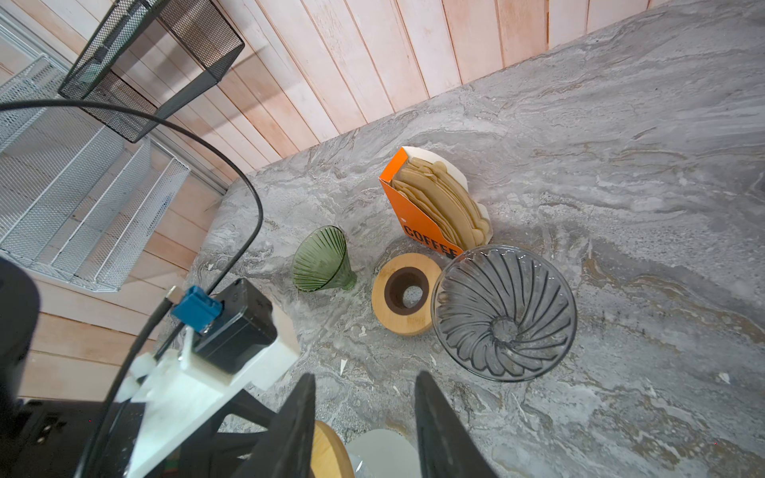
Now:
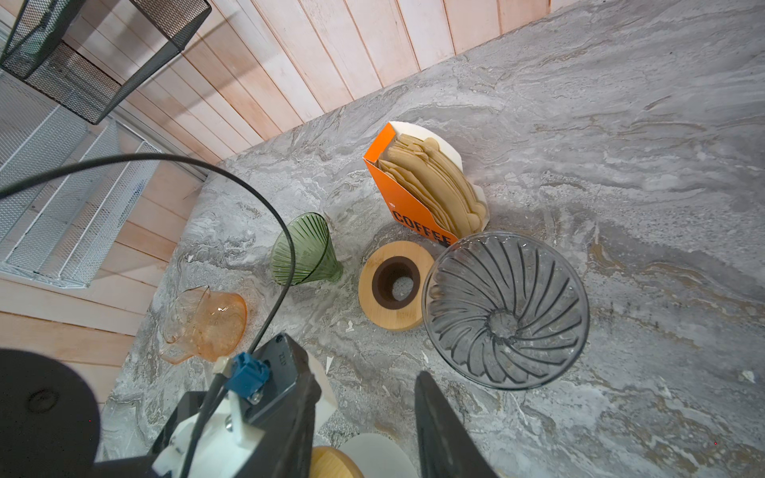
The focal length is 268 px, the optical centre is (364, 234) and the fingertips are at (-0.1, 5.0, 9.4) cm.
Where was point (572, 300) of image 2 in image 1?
[563, 306]
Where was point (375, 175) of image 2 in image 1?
[388, 193]
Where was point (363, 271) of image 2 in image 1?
[375, 280]
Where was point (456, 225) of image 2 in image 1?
[462, 239]
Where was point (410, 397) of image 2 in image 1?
[414, 396]
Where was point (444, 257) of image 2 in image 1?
[450, 267]
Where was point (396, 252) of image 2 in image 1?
[406, 263]
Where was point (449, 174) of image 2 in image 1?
[456, 194]
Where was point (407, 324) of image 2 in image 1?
[416, 329]
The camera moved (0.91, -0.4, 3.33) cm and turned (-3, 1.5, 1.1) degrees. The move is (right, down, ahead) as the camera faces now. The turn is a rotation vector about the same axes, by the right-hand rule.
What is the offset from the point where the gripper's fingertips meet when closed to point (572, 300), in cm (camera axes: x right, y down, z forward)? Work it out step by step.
Match in image 1: (563, 306)
Lens distortion: small
Corrected for the turn = (563, 306) rotated by (3, -1.5, -1.1) degrees = (551, 286)
Disparity in x = 551 - 572 = -21 px
Pixels from centre = 551 - 364 = 187 px
Depth = (focal length * move right - pixels from centre * move ahead) / disparity = (268 * 0.91 - 187 * 3.33) / (-21) = (243.88 - 622.71) / (-21) = -378.83 / (-21) = 18.0 cm
Right of the camera: about 14.1 cm
Down from the camera: about 4.2 cm
From the fingertips = (right, down, depth) - fingertips = (14.1, 4.2, 18.0) - (-0.1, 5.0, 9.4) = (14.2, -0.8, 8.6) cm
Between the fingers? no
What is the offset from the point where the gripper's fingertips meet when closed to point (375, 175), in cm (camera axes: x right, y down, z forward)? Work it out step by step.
Match in image 1: (388, 193)
Lens distortion: small
Corrected for the turn = (388, 193) rotated by (3, -1.5, -1.1) degrees = (380, 178)
Disparity in x = 380 - 375 = 5 px, too small to triangulate
Depth by eye: about 29.6 cm
Right of the camera: about 1.2 cm
Down from the camera: about -6.1 cm
From the fingertips = (right, down, depth) - fingertips = (1.2, -6.1, 29.6) - (-0.1, 5.0, 9.4) = (1.3, -11.1, 20.2) cm
Between the fingers? no
